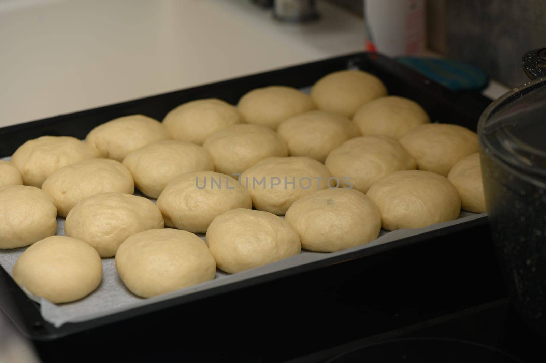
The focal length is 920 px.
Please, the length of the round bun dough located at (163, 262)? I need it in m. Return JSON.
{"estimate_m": 0.070}
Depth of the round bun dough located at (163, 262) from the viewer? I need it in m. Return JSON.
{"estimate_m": 0.660}
